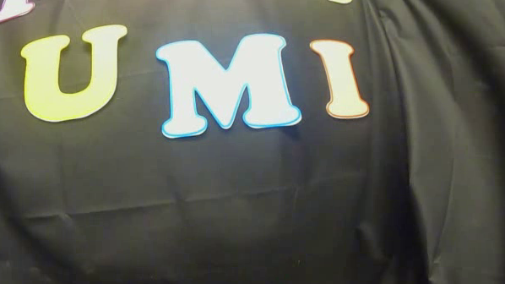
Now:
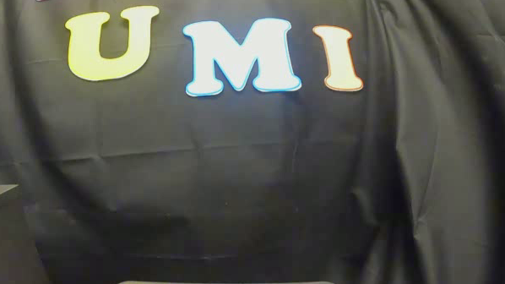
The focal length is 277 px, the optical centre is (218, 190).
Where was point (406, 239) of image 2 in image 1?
[419, 281]
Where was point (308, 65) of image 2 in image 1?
[307, 89]
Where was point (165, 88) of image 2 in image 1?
[138, 128]
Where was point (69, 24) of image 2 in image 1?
[25, 51]
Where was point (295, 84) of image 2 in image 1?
[294, 117]
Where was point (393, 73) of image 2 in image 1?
[401, 93]
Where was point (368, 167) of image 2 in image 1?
[377, 205]
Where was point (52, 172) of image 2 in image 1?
[19, 229]
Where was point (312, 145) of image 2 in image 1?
[315, 187]
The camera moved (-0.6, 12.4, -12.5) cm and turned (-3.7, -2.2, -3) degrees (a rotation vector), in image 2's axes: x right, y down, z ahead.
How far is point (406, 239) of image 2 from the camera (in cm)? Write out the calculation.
In image 1: (419, 281)
Lens distortion: too large to triangulate
Depth ~ 75.3 cm
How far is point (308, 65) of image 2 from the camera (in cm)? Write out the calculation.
In image 1: (307, 89)
Lens distortion: too large to triangulate
Depth ~ 77.6 cm
